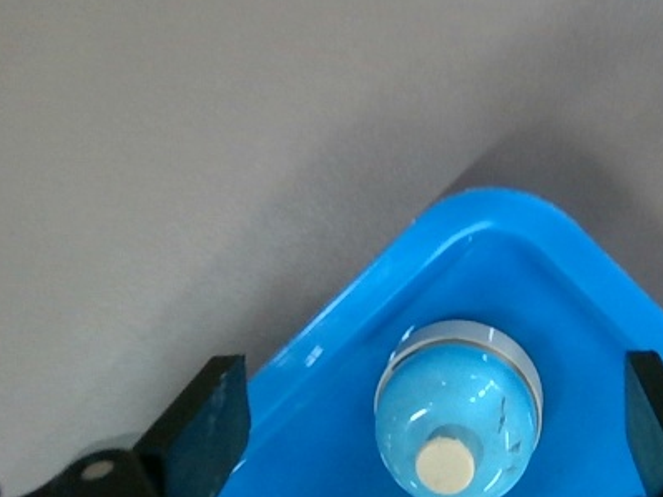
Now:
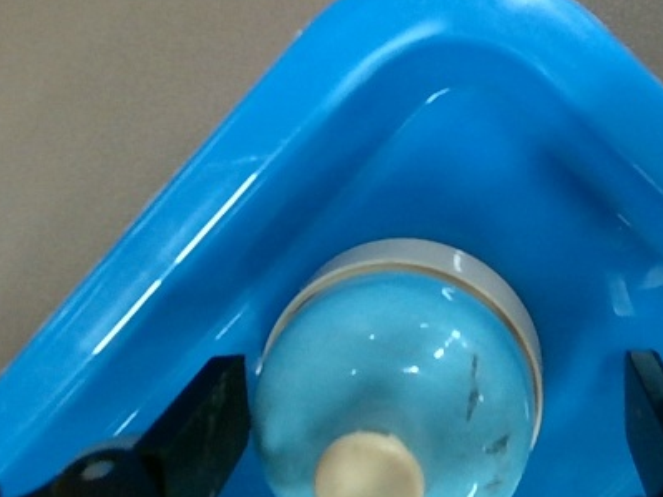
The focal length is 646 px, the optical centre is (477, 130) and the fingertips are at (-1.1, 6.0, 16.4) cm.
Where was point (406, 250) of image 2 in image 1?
[462, 329]
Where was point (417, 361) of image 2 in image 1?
[470, 398]
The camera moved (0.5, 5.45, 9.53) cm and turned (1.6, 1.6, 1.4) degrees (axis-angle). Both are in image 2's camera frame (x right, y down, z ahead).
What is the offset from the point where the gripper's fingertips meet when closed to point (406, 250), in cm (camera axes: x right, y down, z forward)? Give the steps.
Same point in image 1: (462, 329)
Lens distortion: small
With the camera's turn undone = (462, 329) rotated by (-1.6, -1.6, -1.4) degrees = (449, 350)
Parallax in y = 350 - 250 = 100 px
Pixels from centre = 350 - 130 = 220 px
Depth = (focal length * move down - pixels from centre * move ahead) / parallax = (646 * 5.45 - 220 * 9.53) / 100 = (3520.7 - 2096.6) / 100 = 1424.1 / 100 = 14.2 cm
Right of the camera = (x - centre x) * depth / focal length = (406 - 477) * 14.2 / 646 = -1.6 cm
Down from the camera = (y - centre y) * depth / focal length = (250 - 130) * 14.2 / 646 = 2.6 cm
Offset = (right, down, depth) - fingertips = (-1.6, 2.6, 14.2) - (-1.1, 6.0, 16.4) = (-0.5, -3.4, -2.2) cm
Would the fingertips close on that exact spot? no
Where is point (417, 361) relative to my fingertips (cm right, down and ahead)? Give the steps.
Same point in image 1: (470, 398)
Lens distortion: small
With the camera's turn undone = (470, 398) rotated by (-1.6, -1.6, -1.4) degrees = (459, 420)
Parallax in y = 420 - 361 = 59 px
Pixels from centre = 420 - 130 = 290 px
Depth = (focal length * move down - pixels from centre * move ahead) / parallax = (646 * 5.45 - 290 * 9.53) / 59 = (3520.7 - 2763.7) / 59 = 757 / 59 = 12.8 cm
Right of the camera = (x - centre x) * depth / focal length = (417 - 477) * 12.8 / 646 = -1.2 cm
Down from the camera = (y - centre y) * depth / focal length = (361 - 130) * 12.8 / 646 = 4.6 cm
Offset = (right, down, depth) - fingertips = (-1.2, 4.6, 12.8) - (-1.1, 6.0, 16.4) = (-0.1, -1.4, -3.6) cm
Would the fingertips close on that exact spot? maybe
